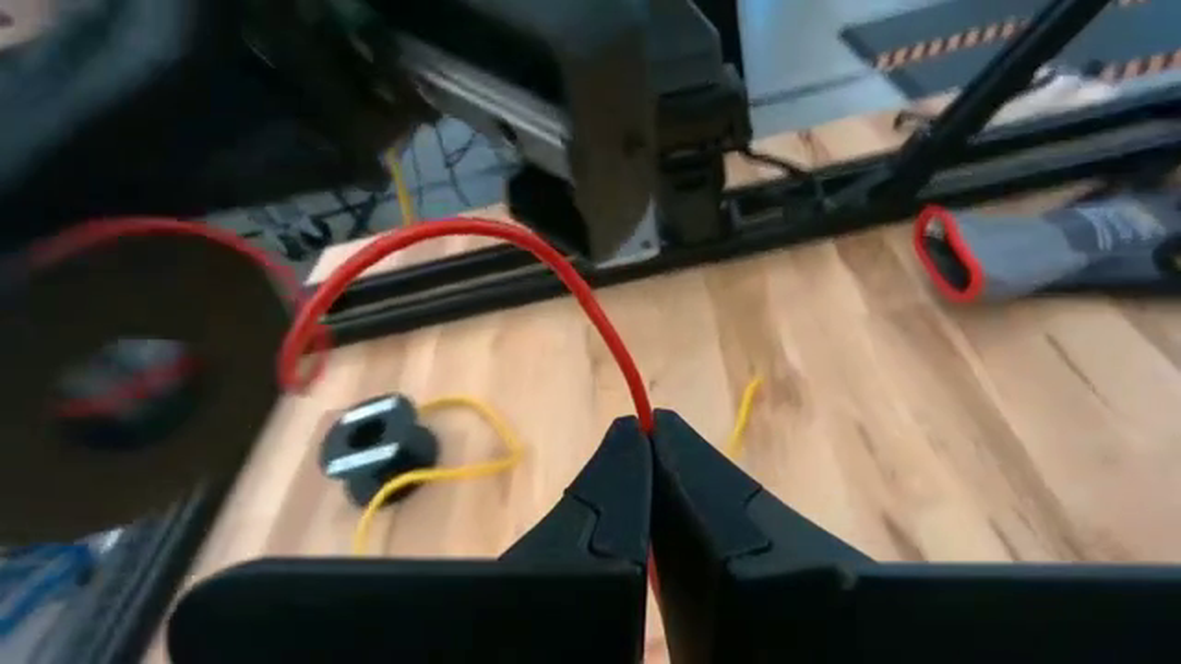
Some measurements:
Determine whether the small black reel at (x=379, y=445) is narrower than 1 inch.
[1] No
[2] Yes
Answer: 1
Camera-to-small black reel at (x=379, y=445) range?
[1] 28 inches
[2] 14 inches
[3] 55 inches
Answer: 2
